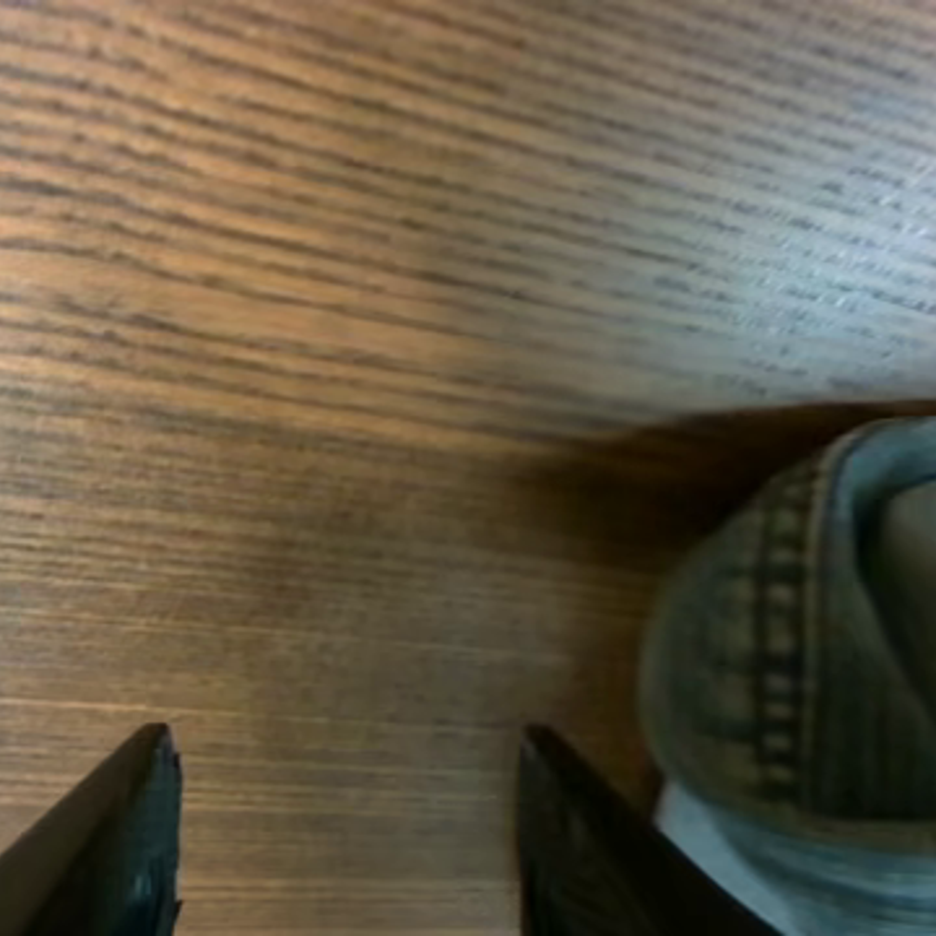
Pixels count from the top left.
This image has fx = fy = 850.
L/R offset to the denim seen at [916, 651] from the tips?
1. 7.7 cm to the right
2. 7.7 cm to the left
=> 1
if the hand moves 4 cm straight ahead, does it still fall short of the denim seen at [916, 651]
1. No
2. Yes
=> 1
